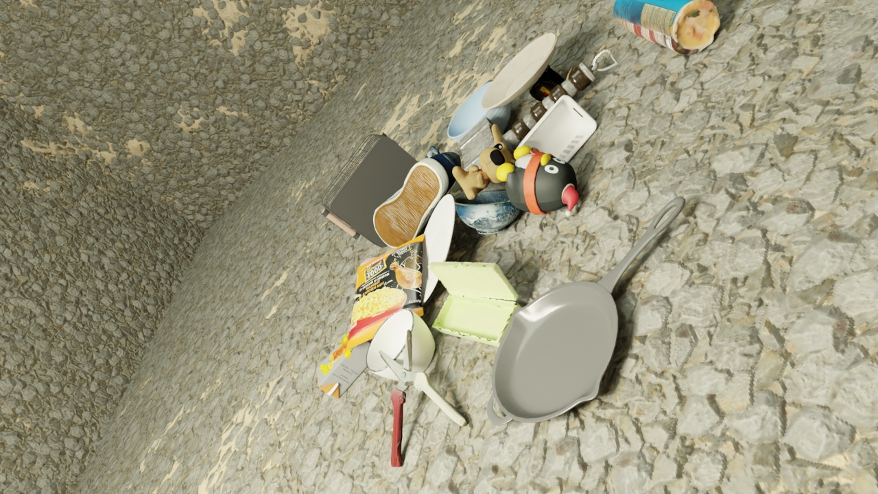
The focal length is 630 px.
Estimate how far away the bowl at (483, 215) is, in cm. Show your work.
Endpoints: (456, 212), (520, 212)
Real size: about 10.8 cm
Size in pixels = 520 - 456 = 64 px
Depth = focal length * real size / size in pixels = 630 * 10.8 / 64 = 106.3 cm
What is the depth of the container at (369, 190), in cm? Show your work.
Endpoints: (384, 134), (349, 234)
Real size: about 24.4 cm
Size in pixels = sqrt((384 - 349)^2 + (234 - 134)^2) = 106 px
Depth = focal length * real size / size in pixels = 630 * 24.4 / 106 = 145.0 cm
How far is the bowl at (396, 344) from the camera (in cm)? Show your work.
Endpoints: (396, 312), (396, 380)
Real size: about 11.0 cm
Size in pixels = 380 - 312 = 68 px
Depth = focal length * real size / size in pixels = 630 * 11.0 / 68 = 101.9 cm
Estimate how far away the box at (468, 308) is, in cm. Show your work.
Endpoints: (442, 306), (520, 305)
Real size: about 11.8 cm
Size in pixels = sqrt((520 - 442)^2 + (306 - 305)^2) = 78 px
Depth = focal length * real size / size in pixels = 630 * 11.8 / 78 = 95.3 cm
